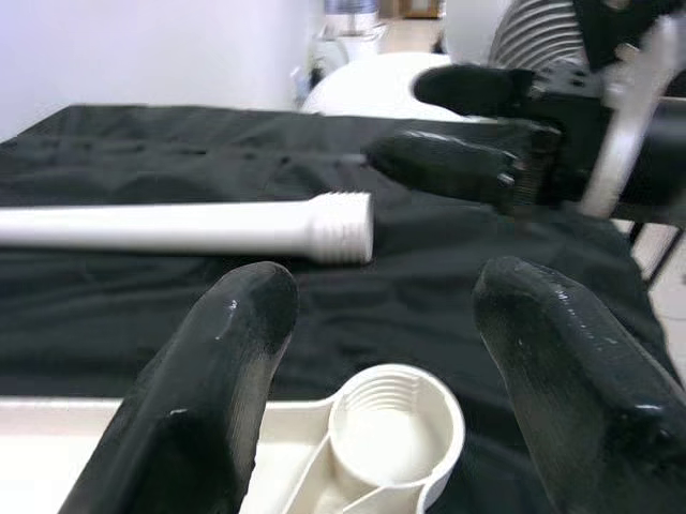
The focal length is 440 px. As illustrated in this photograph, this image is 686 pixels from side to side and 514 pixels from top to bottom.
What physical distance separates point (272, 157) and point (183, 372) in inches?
14.38

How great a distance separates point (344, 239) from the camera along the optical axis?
0.268 metres

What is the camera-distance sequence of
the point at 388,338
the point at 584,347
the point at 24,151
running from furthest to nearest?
the point at 24,151 → the point at 388,338 → the point at 584,347

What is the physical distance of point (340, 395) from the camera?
19.1 cm

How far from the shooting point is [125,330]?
249mm

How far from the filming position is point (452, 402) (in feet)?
0.599

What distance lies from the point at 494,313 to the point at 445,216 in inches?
9.67

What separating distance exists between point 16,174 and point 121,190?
104 mm

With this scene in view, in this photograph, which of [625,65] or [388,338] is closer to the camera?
[625,65]

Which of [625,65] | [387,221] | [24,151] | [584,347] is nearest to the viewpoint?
[584,347]

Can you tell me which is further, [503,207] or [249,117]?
[249,117]

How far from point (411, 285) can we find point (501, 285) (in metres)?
0.189

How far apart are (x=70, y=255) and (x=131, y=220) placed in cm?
5.0

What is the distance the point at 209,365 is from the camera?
6.1cm

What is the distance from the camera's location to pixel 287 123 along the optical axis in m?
0.459

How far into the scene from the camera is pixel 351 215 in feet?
0.881

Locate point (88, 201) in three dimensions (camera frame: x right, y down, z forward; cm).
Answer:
(-21.7, -3.9, 35.8)

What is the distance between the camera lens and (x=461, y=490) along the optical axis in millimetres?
185

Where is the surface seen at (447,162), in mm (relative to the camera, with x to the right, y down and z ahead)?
(41, -37, 187)

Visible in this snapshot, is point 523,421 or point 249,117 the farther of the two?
point 249,117

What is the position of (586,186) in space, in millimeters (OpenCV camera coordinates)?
(97, -26, 180)

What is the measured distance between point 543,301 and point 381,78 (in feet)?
2.958

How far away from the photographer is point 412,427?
18.8 cm
